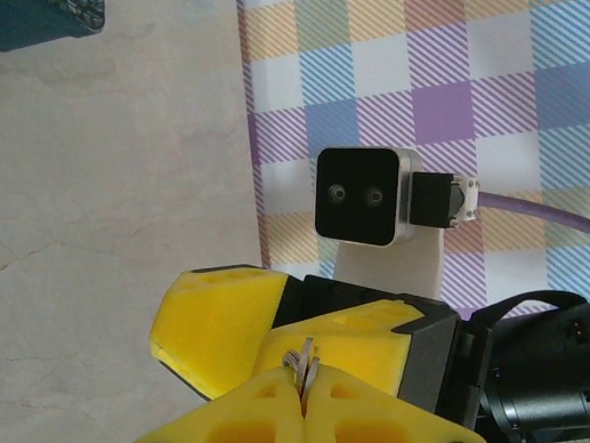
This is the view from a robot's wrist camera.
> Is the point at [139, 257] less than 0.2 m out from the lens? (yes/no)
No.
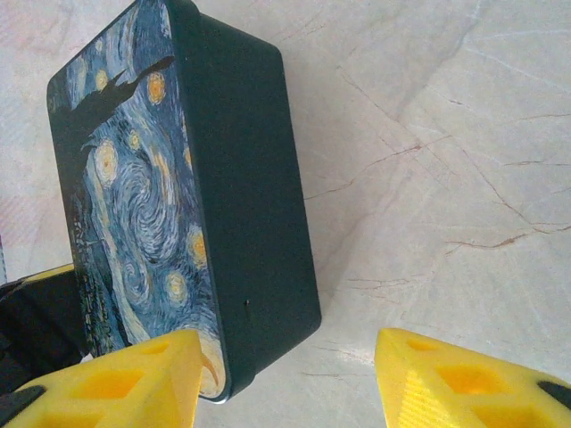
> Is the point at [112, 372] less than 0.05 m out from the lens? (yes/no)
No.
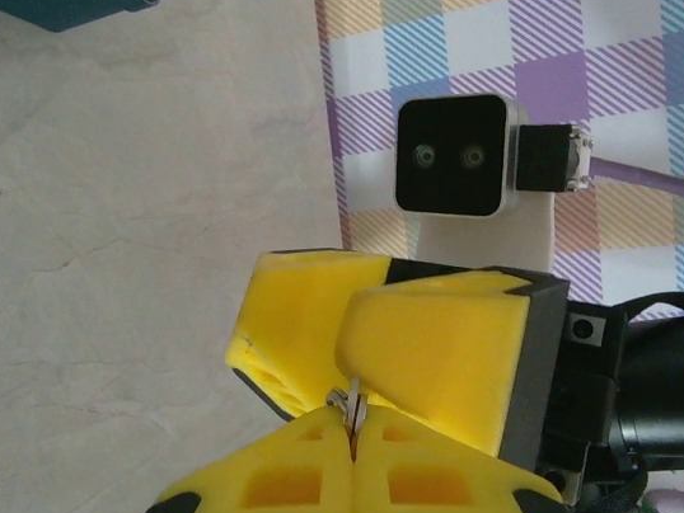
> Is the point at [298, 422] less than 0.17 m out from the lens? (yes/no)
Yes.
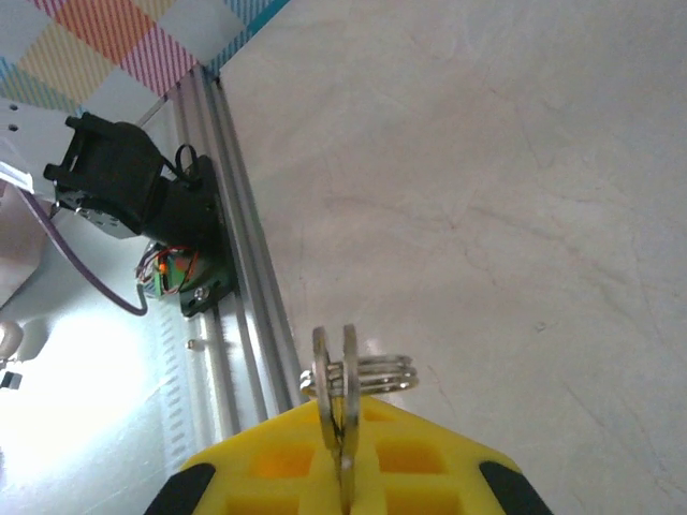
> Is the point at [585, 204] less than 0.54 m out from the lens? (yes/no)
Yes.
